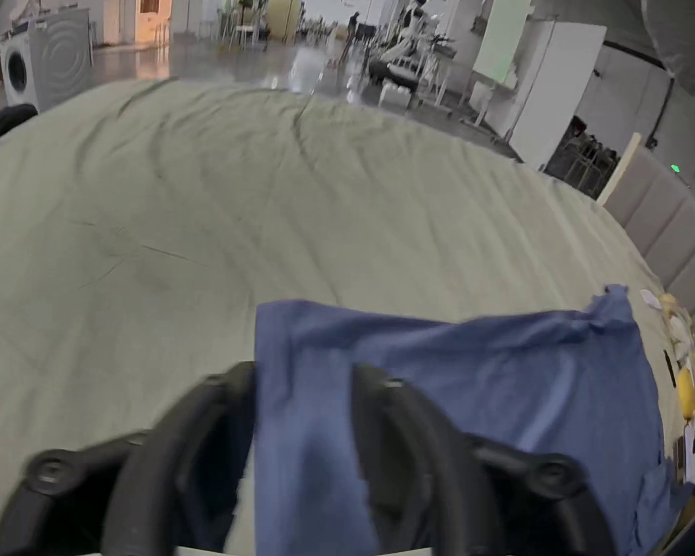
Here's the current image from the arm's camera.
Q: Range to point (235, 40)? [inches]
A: 139.0 in
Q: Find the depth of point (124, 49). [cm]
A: 301.7 cm
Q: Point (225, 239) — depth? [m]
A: 0.248 m
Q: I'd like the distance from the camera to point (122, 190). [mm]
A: 246 mm
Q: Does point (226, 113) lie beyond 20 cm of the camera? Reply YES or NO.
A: YES
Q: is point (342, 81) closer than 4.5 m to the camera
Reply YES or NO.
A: YES
